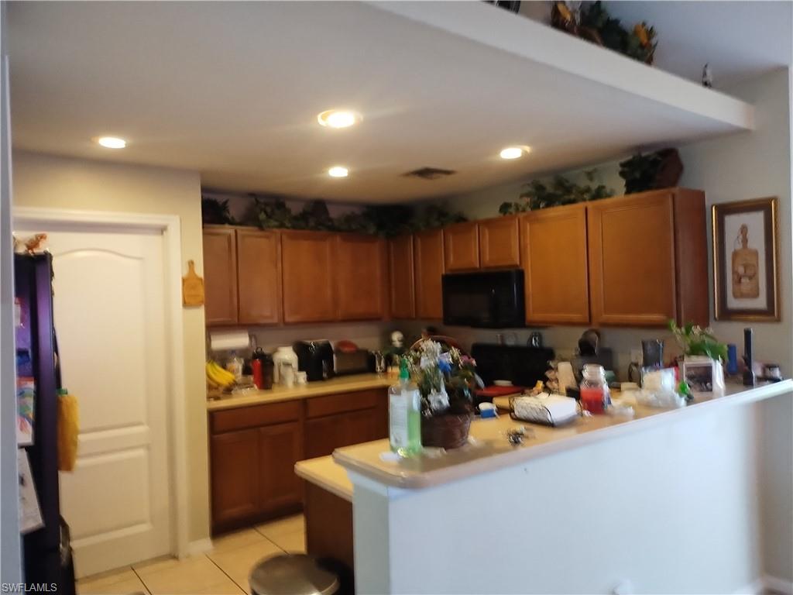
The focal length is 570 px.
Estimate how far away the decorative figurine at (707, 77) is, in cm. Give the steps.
Opposite edges: (707, 63), (707, 87)
True size ≈ 11.3 cm
Size in pixels = 87 - 63 = 24 px
Distance = focal length * true size / size in pixels = 570 * 11.3 / 24 = 268.4 cm
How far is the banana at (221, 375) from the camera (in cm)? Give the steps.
Opposite edges: (206, 376), (235, 376)
True size ≈ 21.2 cm
Size in pixels = 235 - 206 = 29 px
Distance = focal length * true size / size in pixels = 570 * 21.2 / 29 = 416.7 cm
